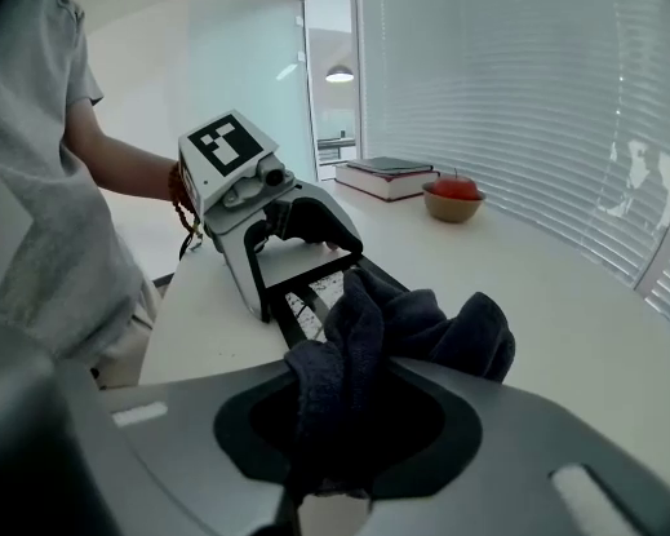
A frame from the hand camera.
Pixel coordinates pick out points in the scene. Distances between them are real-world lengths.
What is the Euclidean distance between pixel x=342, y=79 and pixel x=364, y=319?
Looks like 3419 millimeters.
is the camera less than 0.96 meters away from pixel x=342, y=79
no
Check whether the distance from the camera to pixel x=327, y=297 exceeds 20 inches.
no
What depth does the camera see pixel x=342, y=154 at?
Approximately 2245 millimeters.
